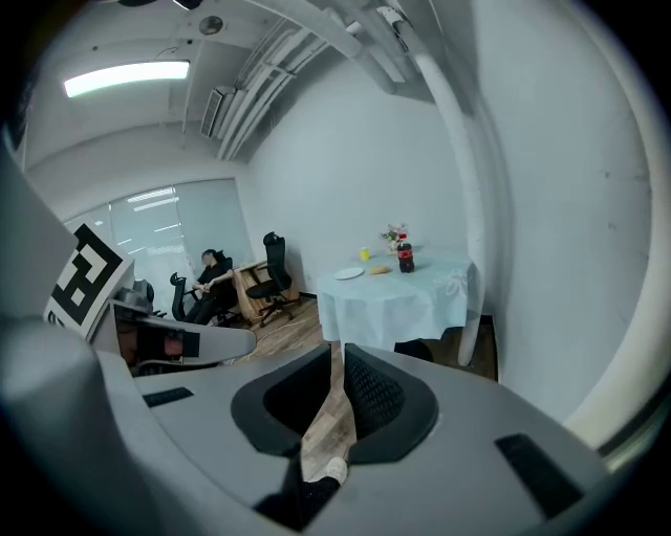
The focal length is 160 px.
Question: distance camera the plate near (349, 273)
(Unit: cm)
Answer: 80.1

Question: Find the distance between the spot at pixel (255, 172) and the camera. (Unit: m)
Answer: 2.383

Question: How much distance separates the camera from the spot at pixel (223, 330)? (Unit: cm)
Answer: 11.3

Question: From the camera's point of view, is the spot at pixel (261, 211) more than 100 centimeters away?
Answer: yes

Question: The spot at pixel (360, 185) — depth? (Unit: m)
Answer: 1.353

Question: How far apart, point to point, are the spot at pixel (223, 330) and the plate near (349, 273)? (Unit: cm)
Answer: 70.6

